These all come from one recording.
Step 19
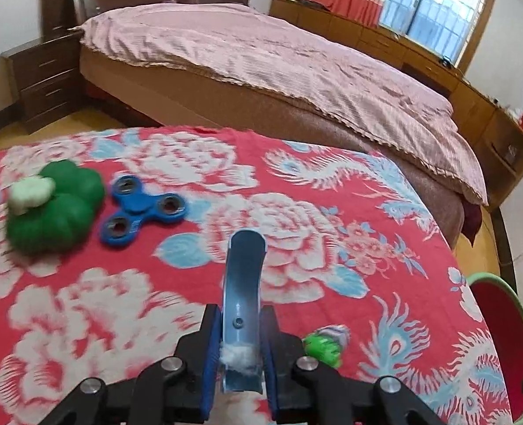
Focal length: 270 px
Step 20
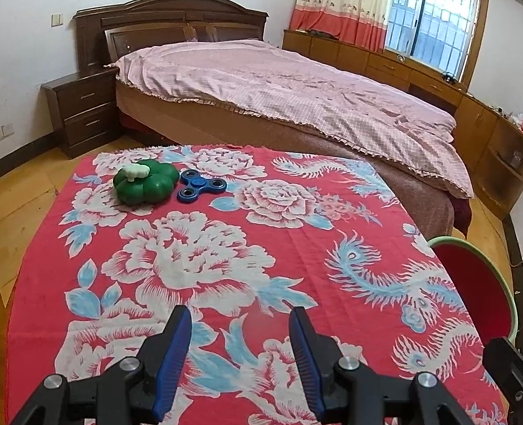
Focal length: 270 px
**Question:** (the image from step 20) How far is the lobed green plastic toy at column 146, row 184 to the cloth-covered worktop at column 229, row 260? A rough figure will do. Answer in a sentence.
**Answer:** Measured point to point, the lobed green plastic toy at column 146, row 184 and the cloth-covered worktop at column 229, row 260 are 153 mm apart.

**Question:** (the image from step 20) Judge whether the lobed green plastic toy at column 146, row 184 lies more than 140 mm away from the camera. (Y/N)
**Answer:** Y

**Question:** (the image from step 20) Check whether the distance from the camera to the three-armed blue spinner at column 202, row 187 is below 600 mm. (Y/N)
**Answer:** Y

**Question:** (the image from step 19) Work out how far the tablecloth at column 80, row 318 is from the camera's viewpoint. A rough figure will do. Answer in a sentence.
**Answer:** The tablecloth at column 80, row 318 has a depth from the camera of 132 mm.

